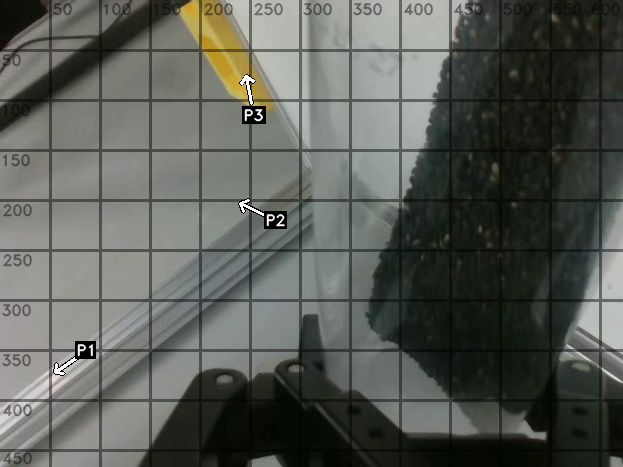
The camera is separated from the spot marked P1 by eighty-nine centimetres.
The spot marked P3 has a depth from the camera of eighty-six centimetres.
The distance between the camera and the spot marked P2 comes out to one hundred ten centimetres.
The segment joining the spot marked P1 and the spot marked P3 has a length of fifty-three centimetres.
